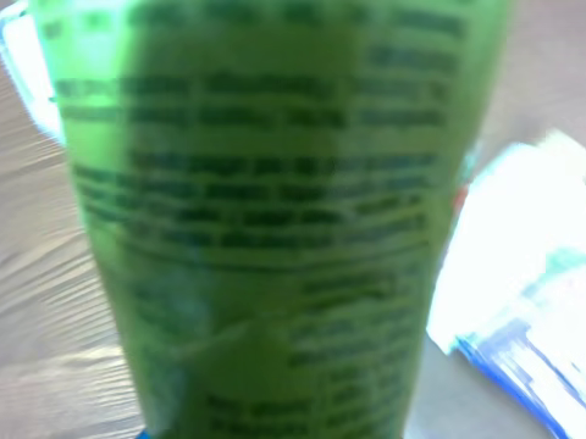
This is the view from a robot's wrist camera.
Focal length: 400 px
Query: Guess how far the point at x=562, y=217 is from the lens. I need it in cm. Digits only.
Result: 38.4
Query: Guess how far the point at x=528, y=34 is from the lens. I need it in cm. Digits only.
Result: 41.8
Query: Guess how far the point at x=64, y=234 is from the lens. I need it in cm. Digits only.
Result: 40.8
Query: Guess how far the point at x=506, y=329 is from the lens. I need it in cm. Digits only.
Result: 32.3
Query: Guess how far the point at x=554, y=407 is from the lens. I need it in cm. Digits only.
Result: 30.9
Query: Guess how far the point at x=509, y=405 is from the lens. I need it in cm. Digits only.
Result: 36.8
